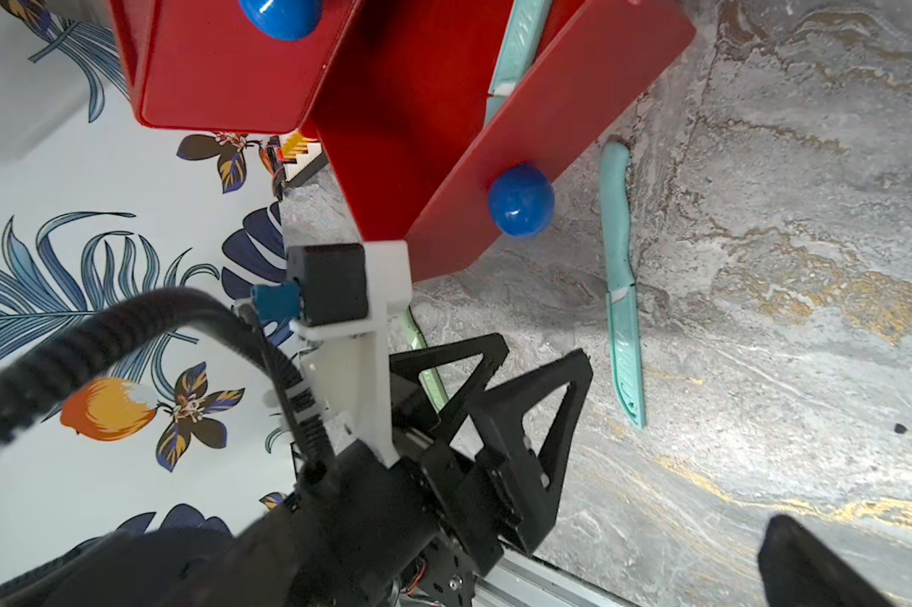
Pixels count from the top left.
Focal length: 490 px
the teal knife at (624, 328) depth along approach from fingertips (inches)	8.0
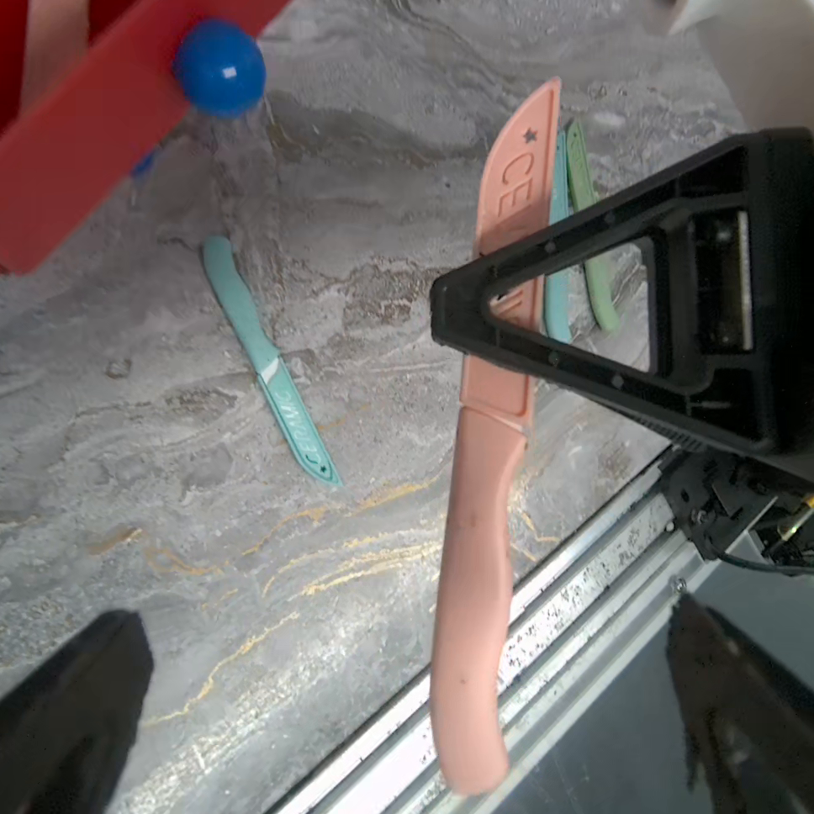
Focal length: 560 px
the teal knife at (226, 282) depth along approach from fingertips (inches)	10.7
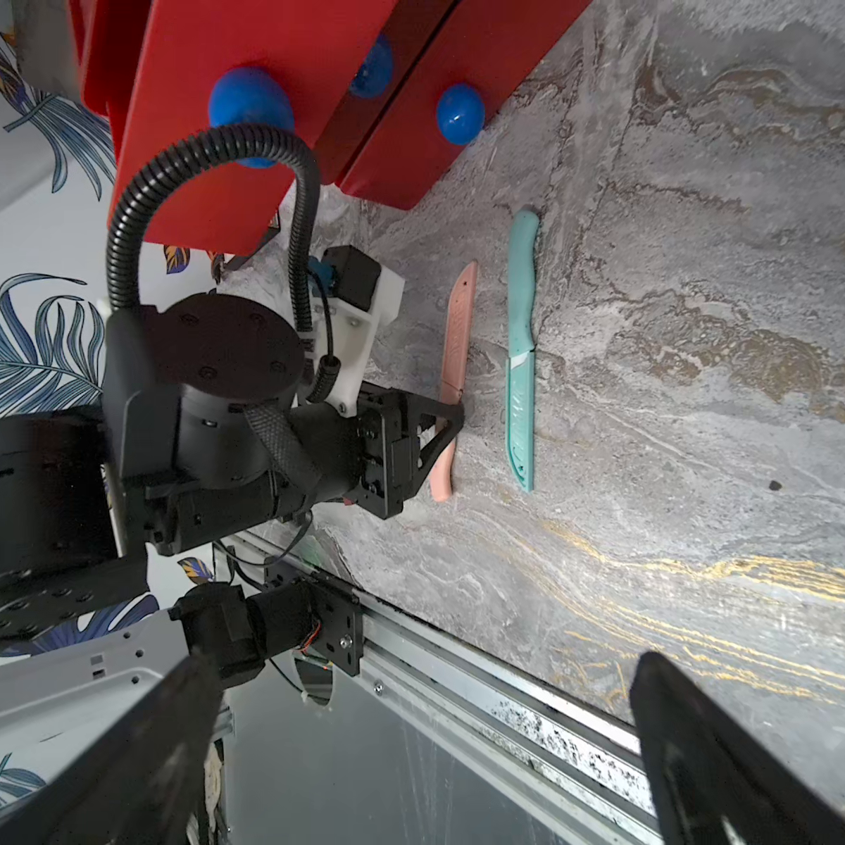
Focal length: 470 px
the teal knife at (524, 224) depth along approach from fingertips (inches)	10.2
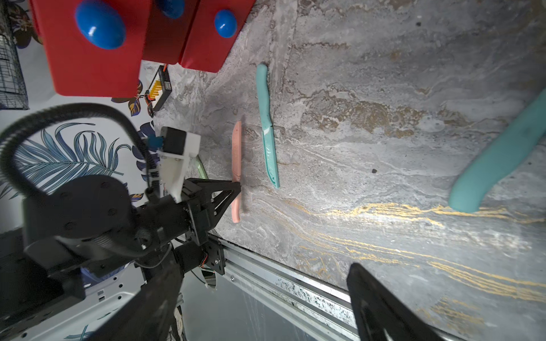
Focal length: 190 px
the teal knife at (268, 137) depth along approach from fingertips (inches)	8.4
